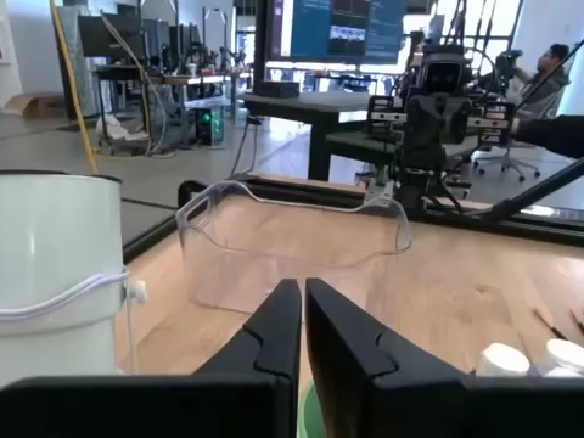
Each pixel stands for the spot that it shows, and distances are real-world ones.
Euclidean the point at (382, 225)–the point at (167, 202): 8 feet
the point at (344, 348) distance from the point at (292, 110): 4 feet
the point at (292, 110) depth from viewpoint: 4 feet
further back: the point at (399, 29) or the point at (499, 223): the point at (399, 29)
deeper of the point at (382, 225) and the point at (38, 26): the point at (38, 26)
